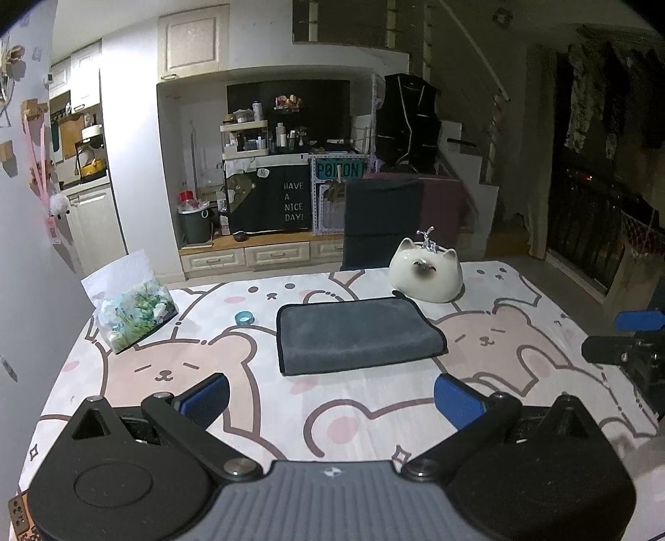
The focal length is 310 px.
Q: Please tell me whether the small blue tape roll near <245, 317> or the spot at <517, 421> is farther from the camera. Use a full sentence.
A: Between the spot at <517, 421> and the small blue tape roll near <245, 317>, the one that lies farther from the camera is the small blue tape roll near <245, 317>.
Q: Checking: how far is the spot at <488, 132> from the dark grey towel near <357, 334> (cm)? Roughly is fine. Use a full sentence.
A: Taking depth into account, the spot at <488, 132> and the dark grey towel near <357, 334> are 240 centimeters apart.
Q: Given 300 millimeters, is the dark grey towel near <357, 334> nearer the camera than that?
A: Nope
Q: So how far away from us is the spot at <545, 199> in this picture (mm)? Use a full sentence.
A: Looking through the camera, the spot at <545, 199> is about 2418 millimeters away.
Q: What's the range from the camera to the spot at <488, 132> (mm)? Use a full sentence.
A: From the viewpoint of this photo, the spot at <488, 132> is 2022 millimeters away.
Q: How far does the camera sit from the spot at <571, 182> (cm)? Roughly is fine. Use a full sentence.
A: The spot at <571, 182> appears at a camera distance of 216 centimeters.
